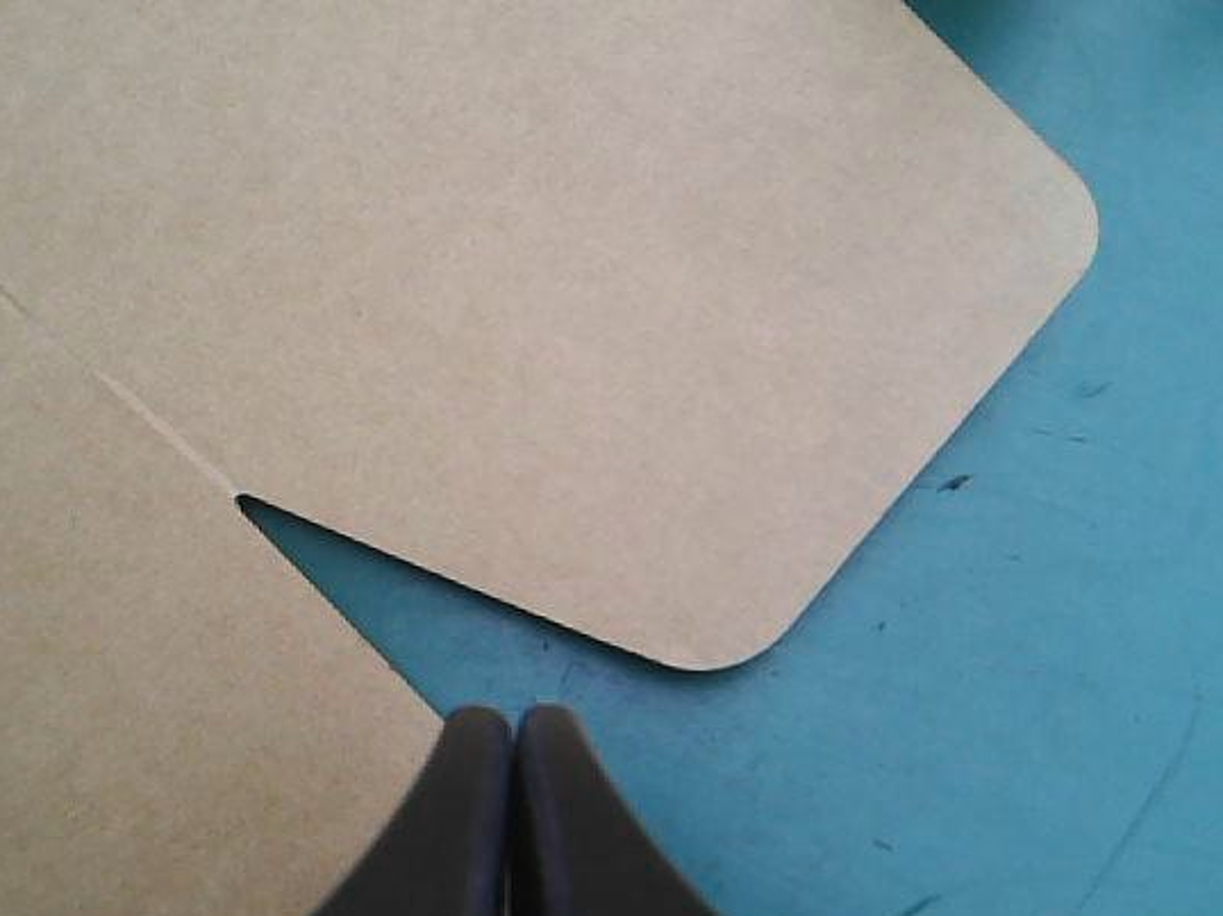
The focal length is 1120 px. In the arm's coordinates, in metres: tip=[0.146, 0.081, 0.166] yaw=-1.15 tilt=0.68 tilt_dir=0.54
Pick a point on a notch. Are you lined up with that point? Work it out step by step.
Notch: at (262, 503)
Where the gripper would land if lowered straight down: (543, 816)
Error right in the picture ~ -0.057 m
Error up in the picture ~ 0.059 m
Picture right, in the arm's axes = (cos(yaw), sin(yaw)) = (cos(-1.15), sin(-1.15)) = (0.408, -0.913)
Picture up, in the arm's axes = (-sin(yaw), cos(yaw)) = (0.913, 0.408)
Move = error right * picture right + error up * picture up = -0.057 * (0.408, -0.913) + 0.059 * (0.913, 0.408) = (0.031, 0.076) m
Goal = tip + move = (0.146, 0.081) + (0.031, 0.076) = (0.177, 0.157) m
Distance to move = sqrt(0.031**2 + 0.076**2) = 0.082 m
Lined up (within 0.02 m)? 0.082 >= 0.02, so no
